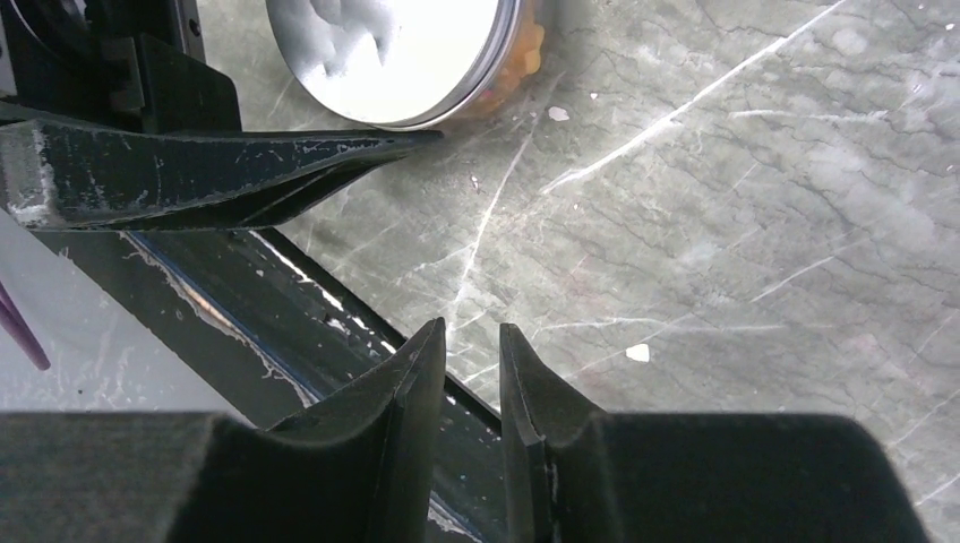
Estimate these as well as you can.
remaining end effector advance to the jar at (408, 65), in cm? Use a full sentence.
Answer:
The approach-axis offset between the TCP and the jar at (408, 65) is 5.5 cm.
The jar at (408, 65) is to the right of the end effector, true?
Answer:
no
